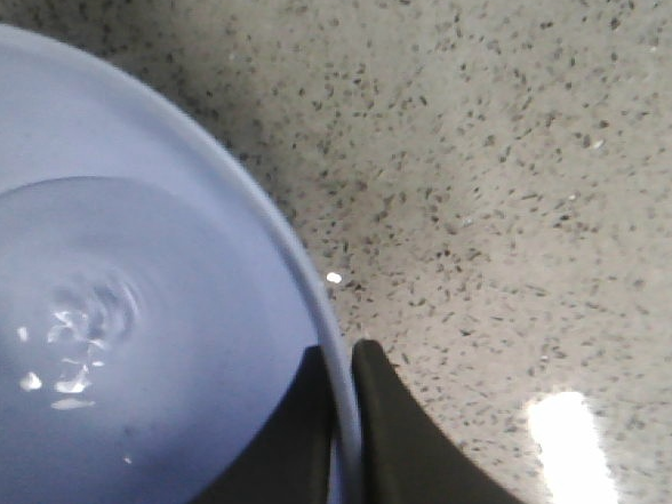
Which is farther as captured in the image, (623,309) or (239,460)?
(623,309)

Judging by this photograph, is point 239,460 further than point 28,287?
No

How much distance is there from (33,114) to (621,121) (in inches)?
6.27

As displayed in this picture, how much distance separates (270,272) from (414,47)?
0.258 feet

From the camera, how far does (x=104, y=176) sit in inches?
5.95

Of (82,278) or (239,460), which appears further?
(82,278)

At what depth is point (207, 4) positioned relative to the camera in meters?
0.16

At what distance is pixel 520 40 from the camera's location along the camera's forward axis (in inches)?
6.42

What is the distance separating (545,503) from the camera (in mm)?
173

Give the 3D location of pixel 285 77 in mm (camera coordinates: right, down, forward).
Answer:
(-15, -52, 164)

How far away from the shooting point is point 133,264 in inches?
6.22

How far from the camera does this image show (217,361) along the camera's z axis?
15.9 centimetres

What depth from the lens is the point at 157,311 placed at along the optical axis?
6.33 inches

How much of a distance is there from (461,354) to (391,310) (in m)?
0.03

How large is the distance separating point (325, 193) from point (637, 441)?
0.396 feet

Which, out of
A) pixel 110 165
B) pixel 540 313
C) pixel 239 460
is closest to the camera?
pixel 239 460

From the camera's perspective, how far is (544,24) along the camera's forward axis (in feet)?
0.53

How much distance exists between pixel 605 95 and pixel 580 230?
40 millimetres

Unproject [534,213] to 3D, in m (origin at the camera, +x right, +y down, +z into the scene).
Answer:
(0.059, -0.012, 0.167)

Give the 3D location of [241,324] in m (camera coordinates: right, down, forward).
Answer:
(-0.026, 0.020, 0.157)

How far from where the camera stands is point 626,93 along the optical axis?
16.4 centimetres

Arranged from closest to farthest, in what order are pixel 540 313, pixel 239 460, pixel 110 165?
pixel 239 460
pixel 110 165
pixel 540 313

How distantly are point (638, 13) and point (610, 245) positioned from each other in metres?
0.07
